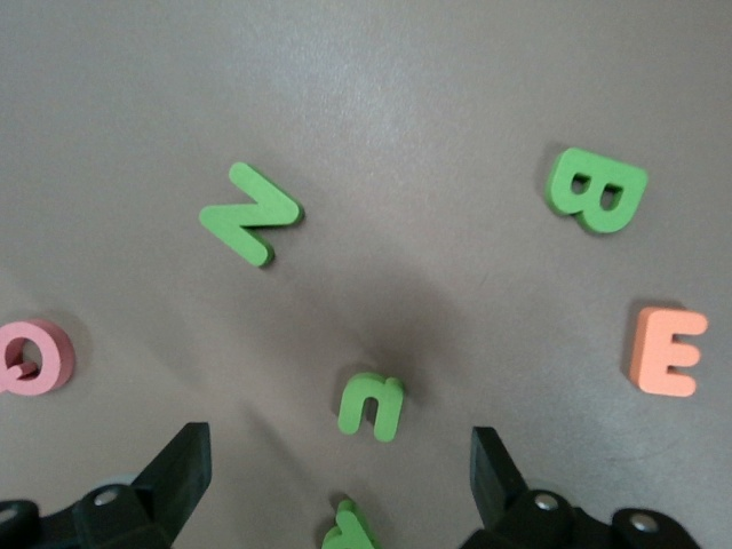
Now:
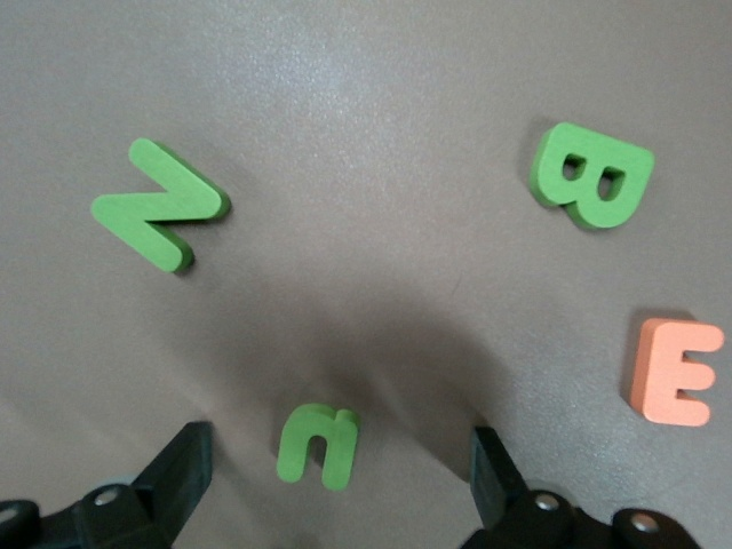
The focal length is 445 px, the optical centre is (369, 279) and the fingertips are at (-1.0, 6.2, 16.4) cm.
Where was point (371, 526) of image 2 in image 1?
[412, 474]
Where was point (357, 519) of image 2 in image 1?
[401, 468]
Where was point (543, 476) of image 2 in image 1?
[556, 437]
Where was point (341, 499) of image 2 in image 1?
[388, 450]
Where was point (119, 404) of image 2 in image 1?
[213, 370]
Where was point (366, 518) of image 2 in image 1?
[408, 467]
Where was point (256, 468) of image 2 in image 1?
[320, 424]
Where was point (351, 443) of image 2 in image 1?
[397, 403]
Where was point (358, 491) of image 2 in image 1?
[402, 443]
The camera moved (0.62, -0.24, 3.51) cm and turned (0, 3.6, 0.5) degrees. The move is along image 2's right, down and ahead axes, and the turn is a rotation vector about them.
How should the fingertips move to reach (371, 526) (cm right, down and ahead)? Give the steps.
In image 1: (412, 474)
Lens distortion: small
Without the rotation = (412, 474) rotated by (0, -3.6, -0.5) degrees = (386, 473)
Shift in y = 473 - 526 = -53 px
Pixels from centre = 473 - 279 = 194 px
Depth = (focal length * move down - pixels from centre * move ahead) / shift = (445 * (-0.24) - 194 * 3.51) / (-53) = (-106.8 - 680.94) / (-53) = -787.74 / (-53) = 14.9 cm
Right of the camera = (x - centre x) * depth / focal length = (371 - 369) * 14.9 / 445 = 0.1 cm
Down from the camera = (y - centre y) * depth / focal length = (526 - 279) * 14.9 / 445 = 8.3 cm
From the fingertips = (right, down, depth) - fingertips = (0.1, 8.3, 14.9) - (-1.0, 6.2, 16.4) = (1.1, 2.1, -1.5) cm
Is that point where the fingertips would close? no
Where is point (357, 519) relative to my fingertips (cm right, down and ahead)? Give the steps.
In image 1: (401, 468)
Lens distortion: small
Without the rotation = (401, 468) rotated by (0, -3.6, -0.5) degrees = (375, 467)
Shift in y = 467 - 519 = -52 px
Pixels from centre = 467 - 279 = 188 px
Depth = (focal length * move down - pixels from centre * move ahead) / shift = (445 * (-0.24) - 188 * 3.51) / (-52) = (-106.8 - 659.88) / (-52) = -766.68 / (-52) = 14.7 cm
Right of the camera = (x - centre x) * depth / focal length = (357 - 369) * 14.7 / 445 = -0.4 cm
Down from the camera = (y - centre y) * depth / focal length = (519 - 279) * 14.7 / 445 = 7.9 cm
From the fingertips = (right, down, depth) - fingertips = (-0.4, 7.9, 14.7) - (-1.0, 6.2, 16.4) = (0.6, 1.7, -1.7) cm
Is that point where the fingertips would close? maybe
